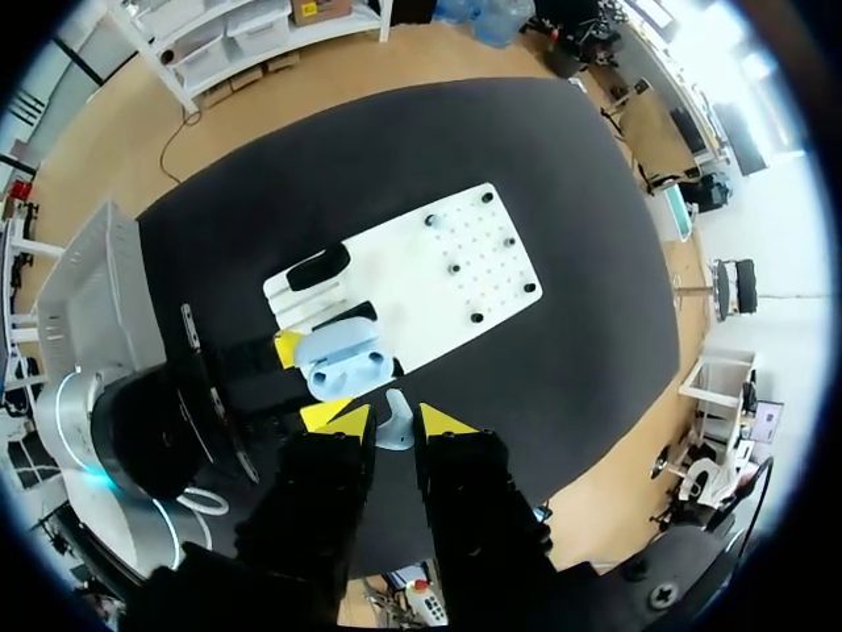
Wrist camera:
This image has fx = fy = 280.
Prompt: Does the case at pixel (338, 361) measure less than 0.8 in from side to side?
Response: No.

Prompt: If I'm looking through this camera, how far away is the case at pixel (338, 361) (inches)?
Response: 5.9 in.

